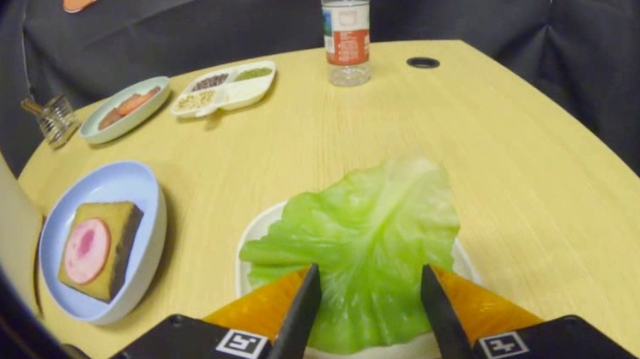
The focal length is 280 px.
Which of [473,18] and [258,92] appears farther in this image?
[473,18]

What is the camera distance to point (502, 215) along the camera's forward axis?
169mm

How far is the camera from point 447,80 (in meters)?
0.345

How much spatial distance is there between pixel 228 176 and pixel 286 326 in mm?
195

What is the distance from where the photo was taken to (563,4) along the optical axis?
358 mm

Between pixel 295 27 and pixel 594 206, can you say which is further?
pixel 295 27

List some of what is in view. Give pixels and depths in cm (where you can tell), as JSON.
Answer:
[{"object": "divided snack tray", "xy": [225, 87], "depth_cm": 39.8}, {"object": "green dish", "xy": [126, 110]}, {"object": "water bottle", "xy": [345, 14]}]

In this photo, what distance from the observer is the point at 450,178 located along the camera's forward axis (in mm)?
209

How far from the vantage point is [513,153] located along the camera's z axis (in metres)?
0.215

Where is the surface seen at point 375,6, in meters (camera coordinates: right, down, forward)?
(0.114, -0.498, 0.555)

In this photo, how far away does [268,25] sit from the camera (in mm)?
582

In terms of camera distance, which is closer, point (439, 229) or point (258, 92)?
point (439, 229)

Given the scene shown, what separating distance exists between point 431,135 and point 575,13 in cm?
68.8

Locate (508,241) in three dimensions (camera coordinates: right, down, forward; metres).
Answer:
(0.124, 0.053, 0.152)

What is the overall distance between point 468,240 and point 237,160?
0.747 ft

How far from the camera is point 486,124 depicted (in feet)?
0.836

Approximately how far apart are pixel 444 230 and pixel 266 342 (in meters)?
0.131

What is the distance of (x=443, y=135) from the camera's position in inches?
9.97
